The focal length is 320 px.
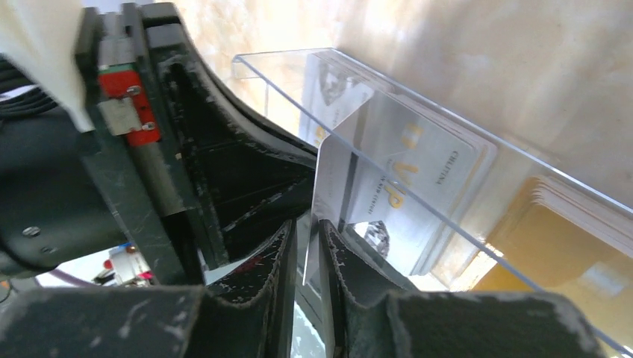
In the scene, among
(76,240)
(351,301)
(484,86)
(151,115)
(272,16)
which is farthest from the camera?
(272,16)

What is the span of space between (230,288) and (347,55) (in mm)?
151

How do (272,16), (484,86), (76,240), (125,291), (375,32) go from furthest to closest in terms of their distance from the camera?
(272,16) > (375,32) > (484,86) > (76,240) > (125,291)

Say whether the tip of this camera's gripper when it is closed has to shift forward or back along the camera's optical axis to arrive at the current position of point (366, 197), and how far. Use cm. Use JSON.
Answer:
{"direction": "forward", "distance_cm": 2.6}

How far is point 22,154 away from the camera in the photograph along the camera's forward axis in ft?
0.31

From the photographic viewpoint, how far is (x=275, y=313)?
8.7 centimetres

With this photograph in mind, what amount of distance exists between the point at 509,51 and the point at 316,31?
115 millimetres

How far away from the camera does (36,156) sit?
0.09 m

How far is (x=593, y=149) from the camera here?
4.24 inches

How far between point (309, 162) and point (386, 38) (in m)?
0.07

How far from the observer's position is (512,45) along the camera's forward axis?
117mm

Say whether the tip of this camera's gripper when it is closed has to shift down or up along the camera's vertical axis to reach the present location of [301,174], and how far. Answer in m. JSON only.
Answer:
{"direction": "up", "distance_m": 0.024}

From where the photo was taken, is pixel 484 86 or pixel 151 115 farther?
pixel 484 86

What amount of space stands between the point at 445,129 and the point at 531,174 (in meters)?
0.04

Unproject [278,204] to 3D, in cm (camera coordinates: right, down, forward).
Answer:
(-1.8, 1.1, 15.3)

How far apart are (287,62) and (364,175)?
0.12 m

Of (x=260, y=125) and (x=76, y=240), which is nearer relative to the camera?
(x=76, y=240)

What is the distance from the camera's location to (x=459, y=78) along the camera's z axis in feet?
0.45

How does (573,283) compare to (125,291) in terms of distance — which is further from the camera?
(573,283)

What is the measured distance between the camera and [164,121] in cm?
8.6

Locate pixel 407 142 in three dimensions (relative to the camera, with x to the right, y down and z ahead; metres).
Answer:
(0.041, -0.017, 0.146)

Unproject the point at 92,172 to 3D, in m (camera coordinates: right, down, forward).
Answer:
(-0.058, -0.002, 0.082)

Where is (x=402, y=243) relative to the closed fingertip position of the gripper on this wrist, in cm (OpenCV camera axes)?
(4.9, 1.2, 2.2)

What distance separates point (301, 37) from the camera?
0.694 ft

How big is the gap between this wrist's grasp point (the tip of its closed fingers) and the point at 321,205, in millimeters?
12

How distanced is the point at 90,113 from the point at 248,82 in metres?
0.23

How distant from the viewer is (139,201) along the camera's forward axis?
94 millimetres
